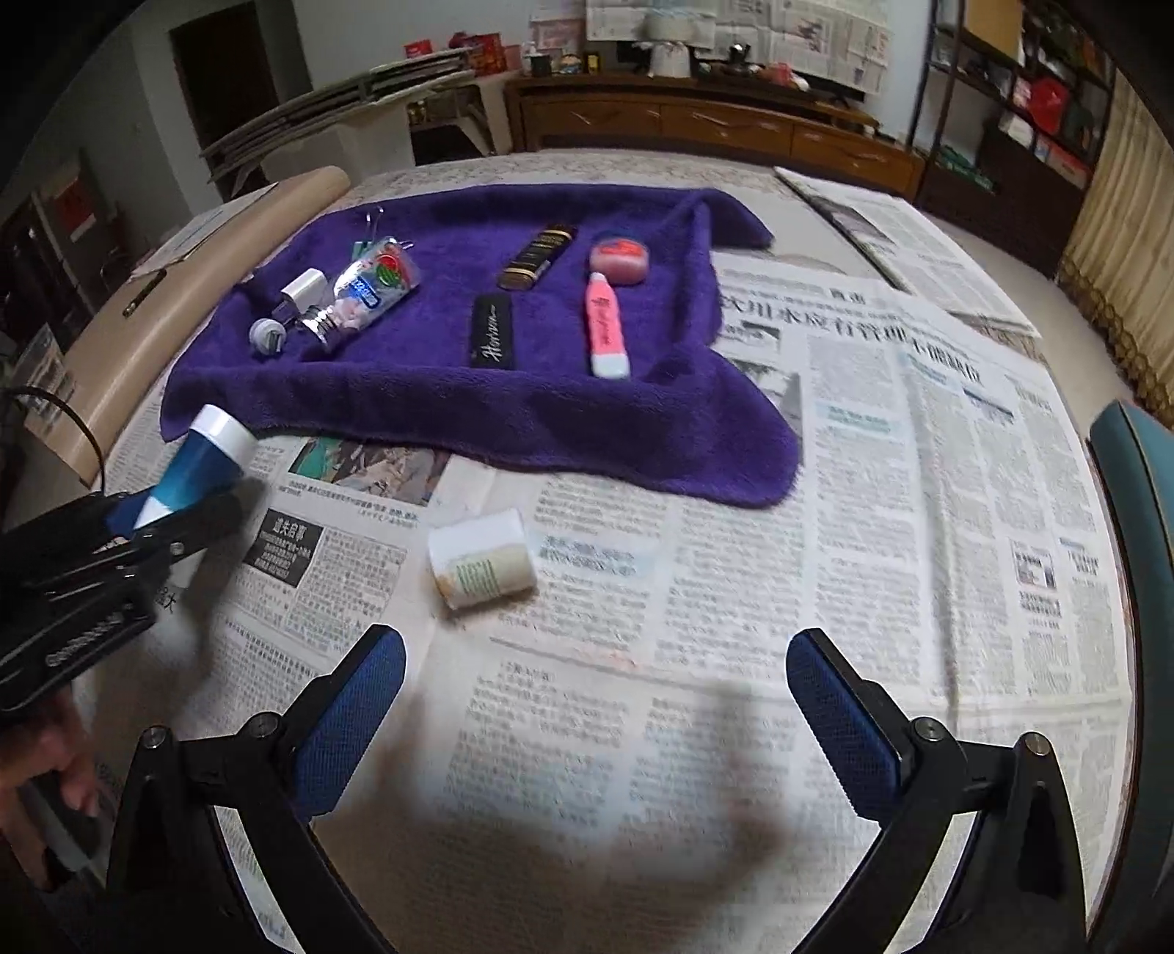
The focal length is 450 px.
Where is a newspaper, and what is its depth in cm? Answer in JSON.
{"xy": [593, 763], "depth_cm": 12.5}
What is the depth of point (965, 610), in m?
0.137
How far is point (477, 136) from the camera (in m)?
1.466
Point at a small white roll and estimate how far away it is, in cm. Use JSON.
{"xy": [478, 558], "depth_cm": 13.4}
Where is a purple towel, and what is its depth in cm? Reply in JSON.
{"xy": [690, 425], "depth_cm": 15.7}
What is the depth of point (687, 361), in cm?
15.5
